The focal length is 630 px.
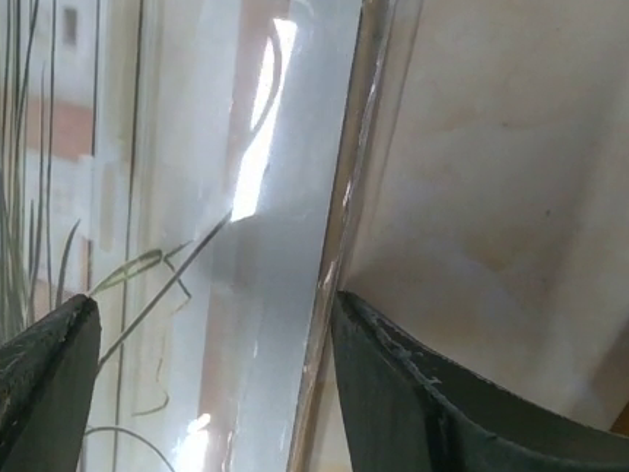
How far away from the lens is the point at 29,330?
11.0 cm

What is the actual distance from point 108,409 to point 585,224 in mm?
147

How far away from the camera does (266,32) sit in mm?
142

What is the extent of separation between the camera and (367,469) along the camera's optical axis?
0.119 meters

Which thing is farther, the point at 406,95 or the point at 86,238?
the point at 86,238

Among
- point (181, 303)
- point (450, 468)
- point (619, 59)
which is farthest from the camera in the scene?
point (181, 303)

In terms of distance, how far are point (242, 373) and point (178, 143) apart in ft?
0.209

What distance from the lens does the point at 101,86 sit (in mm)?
164

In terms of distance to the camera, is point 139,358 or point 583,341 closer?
point 583,341

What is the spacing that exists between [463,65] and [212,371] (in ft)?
0.337

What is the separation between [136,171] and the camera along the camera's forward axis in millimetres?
166

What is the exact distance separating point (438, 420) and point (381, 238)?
0.068 m

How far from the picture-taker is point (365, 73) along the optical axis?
0.137 metres

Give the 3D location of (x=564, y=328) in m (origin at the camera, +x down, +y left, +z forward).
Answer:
(0.019, -0.051, 0.138)

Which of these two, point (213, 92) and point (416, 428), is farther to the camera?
point (213, 92)

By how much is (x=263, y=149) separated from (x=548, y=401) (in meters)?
0.084

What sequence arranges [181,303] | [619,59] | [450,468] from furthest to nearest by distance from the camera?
[181,303] → [619,59] → [450,468]

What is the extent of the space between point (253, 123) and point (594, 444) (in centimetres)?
10.3

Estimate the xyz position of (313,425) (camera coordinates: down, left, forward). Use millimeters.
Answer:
(49, 1, 167)

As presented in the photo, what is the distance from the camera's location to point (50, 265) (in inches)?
7.45

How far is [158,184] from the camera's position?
16.5 cm

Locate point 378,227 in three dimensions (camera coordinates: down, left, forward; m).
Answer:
(-0.002, -0.014, 0.146)

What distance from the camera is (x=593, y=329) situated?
0.136 meters
